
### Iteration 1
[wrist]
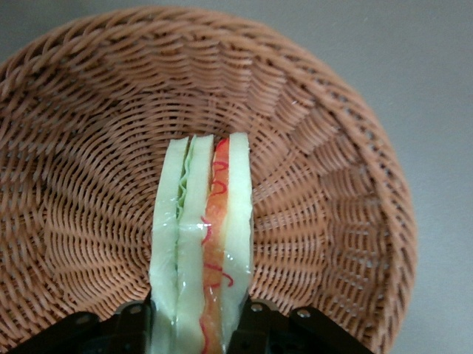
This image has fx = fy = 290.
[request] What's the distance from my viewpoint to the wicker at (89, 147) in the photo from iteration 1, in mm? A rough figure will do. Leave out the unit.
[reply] 206

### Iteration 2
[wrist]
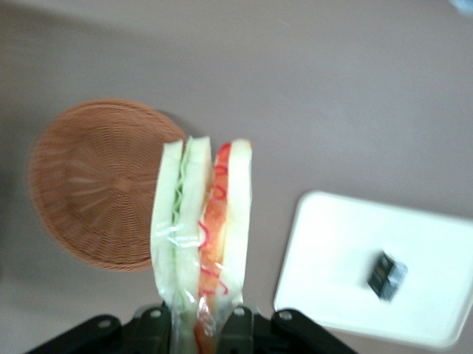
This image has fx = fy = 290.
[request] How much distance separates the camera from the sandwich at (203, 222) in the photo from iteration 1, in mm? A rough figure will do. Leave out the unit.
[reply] 130
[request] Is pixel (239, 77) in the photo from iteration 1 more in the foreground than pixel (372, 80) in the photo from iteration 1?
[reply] yep

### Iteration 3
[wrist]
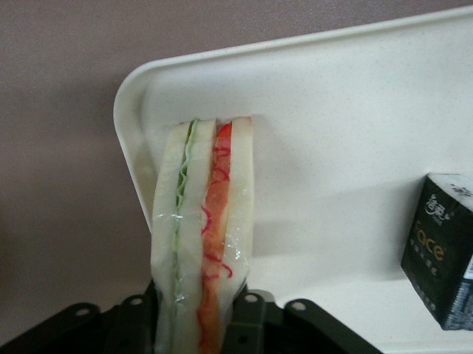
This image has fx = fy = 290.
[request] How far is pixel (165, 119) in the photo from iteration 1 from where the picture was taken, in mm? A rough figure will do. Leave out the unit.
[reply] 203
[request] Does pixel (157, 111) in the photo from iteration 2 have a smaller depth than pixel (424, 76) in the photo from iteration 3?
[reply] nope
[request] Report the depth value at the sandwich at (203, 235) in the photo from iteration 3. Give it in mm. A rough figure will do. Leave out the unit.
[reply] 124
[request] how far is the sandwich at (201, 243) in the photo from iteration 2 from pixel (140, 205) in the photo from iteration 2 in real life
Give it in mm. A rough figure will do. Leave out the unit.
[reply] 433
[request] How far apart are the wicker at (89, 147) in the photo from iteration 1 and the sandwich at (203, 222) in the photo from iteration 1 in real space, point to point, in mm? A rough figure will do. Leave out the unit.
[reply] 126
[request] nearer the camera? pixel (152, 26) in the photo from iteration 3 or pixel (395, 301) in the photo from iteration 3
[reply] pixel (152, 26) in the photo from iteration 3
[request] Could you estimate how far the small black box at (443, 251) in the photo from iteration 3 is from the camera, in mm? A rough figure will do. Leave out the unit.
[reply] 156
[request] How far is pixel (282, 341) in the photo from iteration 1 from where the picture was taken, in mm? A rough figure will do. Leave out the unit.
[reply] 102
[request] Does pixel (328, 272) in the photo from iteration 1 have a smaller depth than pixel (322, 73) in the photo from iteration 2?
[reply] yep
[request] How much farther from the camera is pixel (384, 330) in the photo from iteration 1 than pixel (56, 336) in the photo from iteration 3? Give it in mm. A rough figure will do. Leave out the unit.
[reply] 90
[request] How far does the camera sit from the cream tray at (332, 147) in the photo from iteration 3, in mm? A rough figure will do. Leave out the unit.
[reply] 178
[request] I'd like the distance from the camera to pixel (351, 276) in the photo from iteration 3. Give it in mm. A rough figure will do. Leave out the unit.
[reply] 216
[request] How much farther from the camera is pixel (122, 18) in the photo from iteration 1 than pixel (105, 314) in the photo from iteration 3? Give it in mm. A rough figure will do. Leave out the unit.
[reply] 44
